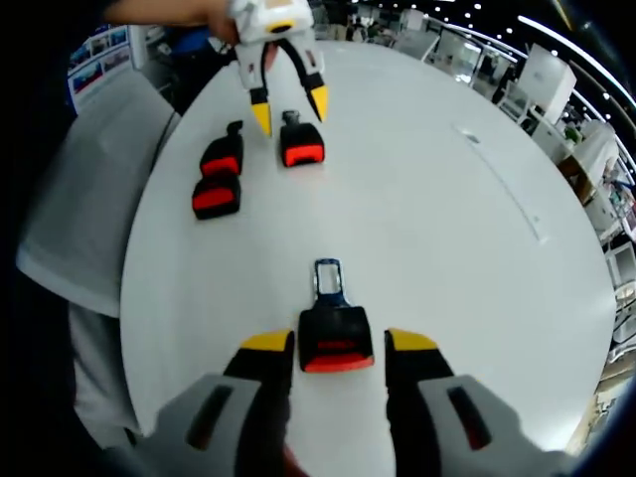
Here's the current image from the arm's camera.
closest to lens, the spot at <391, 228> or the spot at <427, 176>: spot at <391, 228>
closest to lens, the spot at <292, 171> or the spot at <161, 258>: spot at <161, 258>
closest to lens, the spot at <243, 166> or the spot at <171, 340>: spot at <171, 340>
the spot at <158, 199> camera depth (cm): 20.9
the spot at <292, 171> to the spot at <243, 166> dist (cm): 6.5
